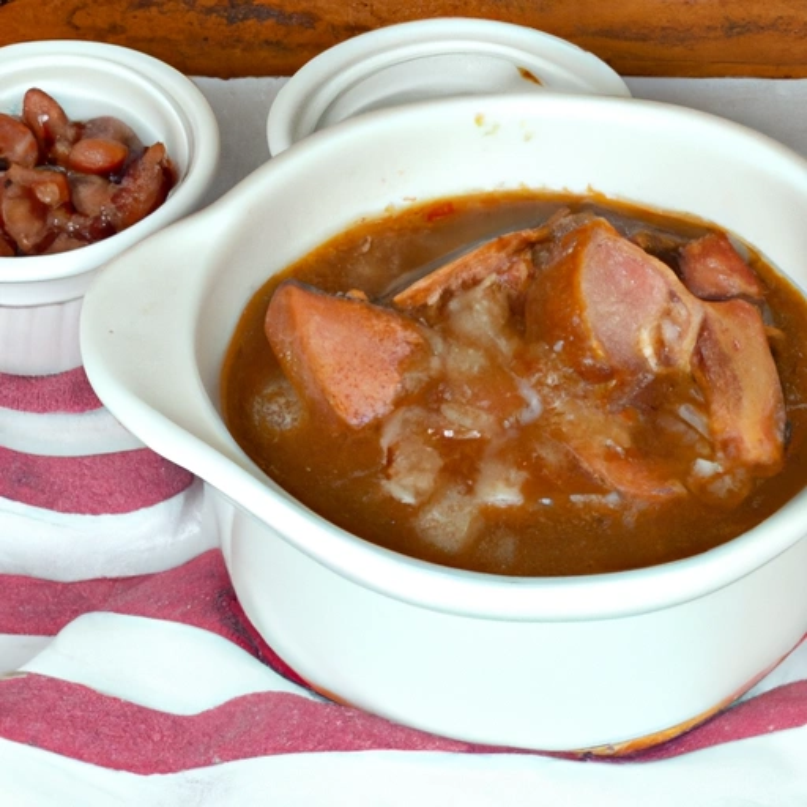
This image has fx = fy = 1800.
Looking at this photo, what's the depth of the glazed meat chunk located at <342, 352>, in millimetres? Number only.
433
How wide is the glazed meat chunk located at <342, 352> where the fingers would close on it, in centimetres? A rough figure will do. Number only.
4
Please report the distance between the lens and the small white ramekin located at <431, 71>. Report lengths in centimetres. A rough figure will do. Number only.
57
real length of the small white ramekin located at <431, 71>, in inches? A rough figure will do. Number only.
4
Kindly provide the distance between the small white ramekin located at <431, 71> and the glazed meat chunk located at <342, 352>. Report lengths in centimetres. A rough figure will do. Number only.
17
